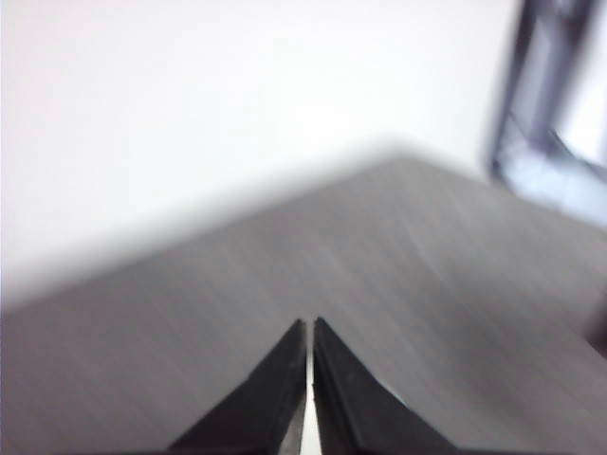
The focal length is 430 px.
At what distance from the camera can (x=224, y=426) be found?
7.3 centimetres

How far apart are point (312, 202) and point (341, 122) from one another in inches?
7.76

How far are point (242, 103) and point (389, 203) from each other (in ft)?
1.264

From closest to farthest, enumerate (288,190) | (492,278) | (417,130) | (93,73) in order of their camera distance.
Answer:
(93,73) < (492,278) < (288,190) < (417,130)

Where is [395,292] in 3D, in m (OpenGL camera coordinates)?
(0.138, -0.106, -0.706)

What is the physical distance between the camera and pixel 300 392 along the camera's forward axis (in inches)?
4.01

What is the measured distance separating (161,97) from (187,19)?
0.411 feet

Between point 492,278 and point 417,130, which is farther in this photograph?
point 417,130

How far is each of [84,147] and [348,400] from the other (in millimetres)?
697

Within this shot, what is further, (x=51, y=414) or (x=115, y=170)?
(x=115, y=170)

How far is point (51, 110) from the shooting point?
607 mm

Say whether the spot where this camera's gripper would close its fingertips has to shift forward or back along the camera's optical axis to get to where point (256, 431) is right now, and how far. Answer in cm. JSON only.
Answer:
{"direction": "back", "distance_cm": 5.2}

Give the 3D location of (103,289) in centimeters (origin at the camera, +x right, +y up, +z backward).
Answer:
(-32.0, -9.6, -67.1)

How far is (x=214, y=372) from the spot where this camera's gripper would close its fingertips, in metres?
0.468

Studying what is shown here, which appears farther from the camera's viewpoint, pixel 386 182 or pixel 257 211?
pixel 386 182

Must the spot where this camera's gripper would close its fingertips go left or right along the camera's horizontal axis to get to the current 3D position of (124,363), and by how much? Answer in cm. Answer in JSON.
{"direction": "left", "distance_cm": 23.7}

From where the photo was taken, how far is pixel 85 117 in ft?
2.103

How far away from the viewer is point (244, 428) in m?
0.072

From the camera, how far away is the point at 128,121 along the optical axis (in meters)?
0.685

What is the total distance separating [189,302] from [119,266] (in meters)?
0.156

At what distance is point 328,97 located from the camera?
91.9 centimetres

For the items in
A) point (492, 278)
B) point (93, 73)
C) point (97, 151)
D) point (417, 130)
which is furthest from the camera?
point (417, 130)

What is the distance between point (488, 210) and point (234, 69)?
0.613 m

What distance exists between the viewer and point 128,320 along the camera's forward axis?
615 millimetres

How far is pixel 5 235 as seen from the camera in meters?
0.634

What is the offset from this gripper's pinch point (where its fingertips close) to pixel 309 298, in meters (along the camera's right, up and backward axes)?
(-0.003, -0.082, -0.561)

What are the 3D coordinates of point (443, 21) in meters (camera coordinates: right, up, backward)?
(0.309, 0.482, -1.008)
